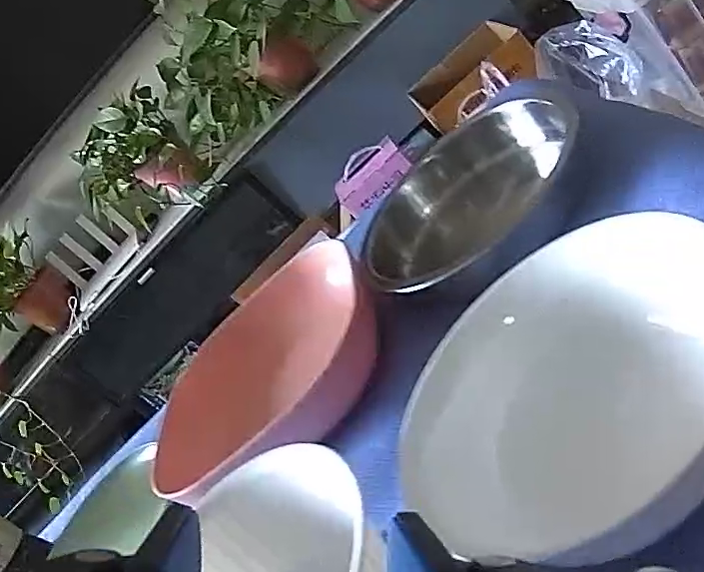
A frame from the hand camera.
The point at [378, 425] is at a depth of 0.28 m.
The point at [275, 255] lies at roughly 1.51 m from the camera.
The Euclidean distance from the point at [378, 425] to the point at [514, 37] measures 1.11 m.
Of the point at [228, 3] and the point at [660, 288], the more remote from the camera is the point at [228, 3].
